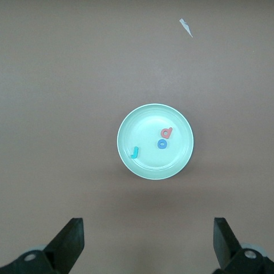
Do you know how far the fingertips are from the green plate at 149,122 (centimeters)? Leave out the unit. 43.3
